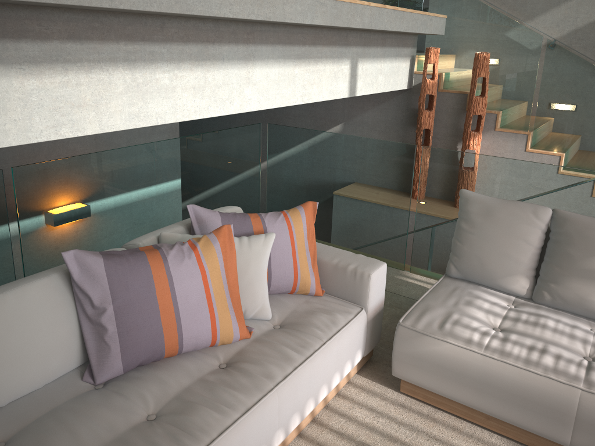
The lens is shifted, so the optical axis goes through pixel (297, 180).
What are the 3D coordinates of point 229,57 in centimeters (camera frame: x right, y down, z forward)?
(-42, -76, 317)

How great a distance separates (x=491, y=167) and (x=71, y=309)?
8.66 feet

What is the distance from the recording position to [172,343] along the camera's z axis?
2020 mm

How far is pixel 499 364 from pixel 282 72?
2.34 metres

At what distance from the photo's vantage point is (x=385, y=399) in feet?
8.20

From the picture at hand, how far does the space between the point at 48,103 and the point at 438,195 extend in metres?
2.55

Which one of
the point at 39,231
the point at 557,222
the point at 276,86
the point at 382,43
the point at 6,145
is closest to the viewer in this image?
the point at 6,145

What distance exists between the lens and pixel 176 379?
1961 mm

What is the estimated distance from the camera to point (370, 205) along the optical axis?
13.0 ft

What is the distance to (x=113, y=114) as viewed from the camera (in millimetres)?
2546

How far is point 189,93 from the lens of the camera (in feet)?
9.65

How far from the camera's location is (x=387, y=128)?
235 inches

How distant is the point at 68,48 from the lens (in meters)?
2.29

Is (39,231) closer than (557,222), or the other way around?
(557,222)

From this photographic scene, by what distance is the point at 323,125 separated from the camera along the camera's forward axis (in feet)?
21.2

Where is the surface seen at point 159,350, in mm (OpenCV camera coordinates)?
(-538, 666, 2003)

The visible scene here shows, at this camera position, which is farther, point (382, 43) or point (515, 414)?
point (382, 43)

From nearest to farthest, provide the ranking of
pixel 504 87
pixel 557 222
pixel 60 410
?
1. pixel 60 410
2. pixel 557 222
3. pixel 504 87

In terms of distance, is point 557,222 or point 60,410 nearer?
point 60,410

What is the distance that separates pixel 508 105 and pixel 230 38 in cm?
333

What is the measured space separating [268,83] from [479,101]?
2578 mm

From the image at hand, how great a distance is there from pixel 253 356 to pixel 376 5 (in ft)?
9.60

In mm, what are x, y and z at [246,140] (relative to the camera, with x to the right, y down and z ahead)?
(-425, -328, 4243)
